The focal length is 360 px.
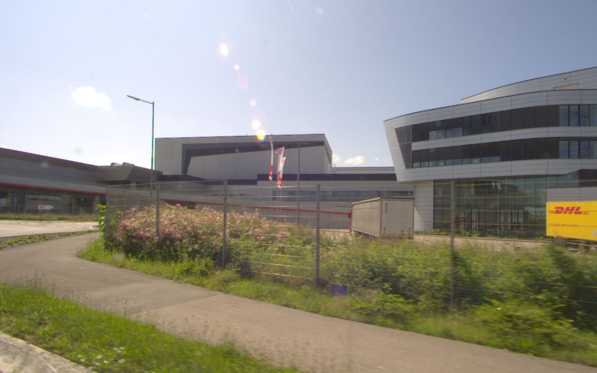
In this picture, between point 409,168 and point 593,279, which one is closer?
point 593,279

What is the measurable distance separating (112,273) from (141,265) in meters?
0.79

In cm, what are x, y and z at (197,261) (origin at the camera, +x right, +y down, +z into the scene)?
(-230, 166, 810)

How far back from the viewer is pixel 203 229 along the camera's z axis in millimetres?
8753

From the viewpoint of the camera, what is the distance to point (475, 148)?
51.7 metres

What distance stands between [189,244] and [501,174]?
50591 mm

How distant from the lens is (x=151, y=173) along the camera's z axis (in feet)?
76.7

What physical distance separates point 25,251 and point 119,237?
3.64 meters

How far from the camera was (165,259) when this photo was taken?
933 cm

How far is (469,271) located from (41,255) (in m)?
11.2

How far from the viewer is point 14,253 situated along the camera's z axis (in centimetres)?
1067

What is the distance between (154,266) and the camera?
28.0ft

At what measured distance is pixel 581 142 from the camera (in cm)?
4621

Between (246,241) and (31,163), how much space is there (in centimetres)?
8612

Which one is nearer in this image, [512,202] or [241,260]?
[512,202]

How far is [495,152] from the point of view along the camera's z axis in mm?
50045

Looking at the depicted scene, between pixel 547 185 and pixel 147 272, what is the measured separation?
5416cm

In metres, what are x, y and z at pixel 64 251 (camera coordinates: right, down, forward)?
(-7.55, 2.01, 11.44)

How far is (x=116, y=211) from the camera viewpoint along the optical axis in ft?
36.2

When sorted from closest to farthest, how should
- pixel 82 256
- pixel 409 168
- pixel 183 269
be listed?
pixel 183 269, pixel 82 256, pixel 409 168

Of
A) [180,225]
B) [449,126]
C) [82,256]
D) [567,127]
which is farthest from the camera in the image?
[449,126]

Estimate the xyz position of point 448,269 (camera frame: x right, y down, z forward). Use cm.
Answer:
(250, 133, 589)

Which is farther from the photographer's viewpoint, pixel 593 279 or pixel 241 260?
pixel 241 260
